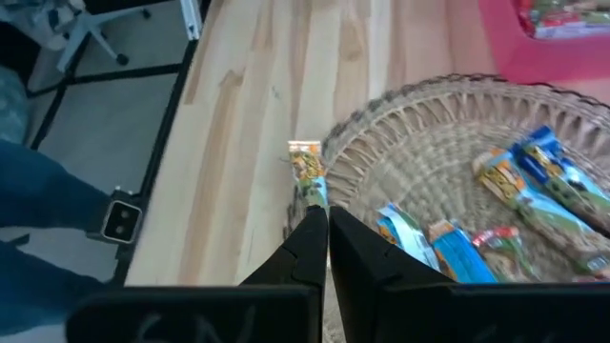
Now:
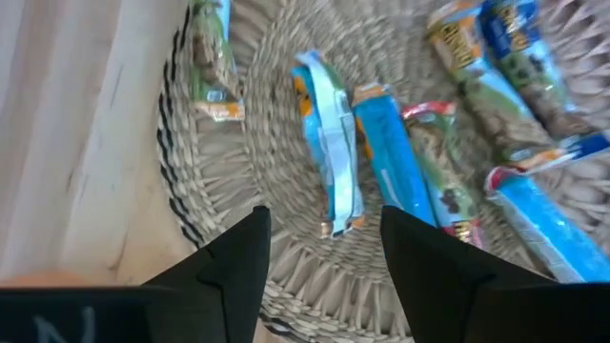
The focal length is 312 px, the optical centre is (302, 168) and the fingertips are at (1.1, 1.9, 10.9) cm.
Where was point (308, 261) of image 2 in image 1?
out of view
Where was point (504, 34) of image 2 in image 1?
[538, 166]
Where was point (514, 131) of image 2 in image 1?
[580, 244]
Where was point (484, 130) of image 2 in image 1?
[553, 244]
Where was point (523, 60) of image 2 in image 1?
[564, 183]
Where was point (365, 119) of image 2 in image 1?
[443, 251]
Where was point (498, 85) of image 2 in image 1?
[549, 207]
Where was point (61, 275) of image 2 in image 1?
out of view
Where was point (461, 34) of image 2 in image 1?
[502, 175]
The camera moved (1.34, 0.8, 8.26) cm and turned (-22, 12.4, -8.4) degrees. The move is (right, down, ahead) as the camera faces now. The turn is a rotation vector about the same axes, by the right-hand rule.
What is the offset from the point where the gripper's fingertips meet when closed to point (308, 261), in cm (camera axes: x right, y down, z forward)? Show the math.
Match in image 1: out of view, so can't triangulate
Depth ≈ 22.8 cm
Right of the camera = (x − centre x) × depth / focal length = (308 − 302) × 22.8 / 312 = 0.4 cm
Down from the camera = (y − centre y) × depth / focal length = (261 − 168) × 22.8 / 312 = 6.8 cm
From the fingertips = (right, down, depth) − fingertips = (0.4, 6.8, 22.8) − (1.1, 1.9, 10.9) = (-0.7, 4.9, 11.9) cm
Between the fingers? no
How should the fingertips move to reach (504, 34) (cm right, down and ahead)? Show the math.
Match in image 1: (538, 166)
Lens distortion: small
With the camera's turn undone = (538, 166) rotated by (22, -12.4, 8.4) degrees = (461, 77)
Parallax in x = 461 − 504 = -43 px
Pixels from centre = 461 − 302 = 159 px
Depth = (focal length × move right − pixels from centre × move ahead) / parallax = (312 × 1.34 − 159 × 8.26) / (-43) = (418.08 − 1313.34) / (-43) = -895.26 / (-43) = 20.8 cm
Right of the camera ≈ 13.7 cm
Down from the camera ≈ -9.0 cm
From the fingertips = (right, down, depth) − fingertips = (13.7, -9.0, 20.8) − (1.1, 1.9, 10.9) = (12.6, -10.9, 9.9) cm
Between the fingers? no
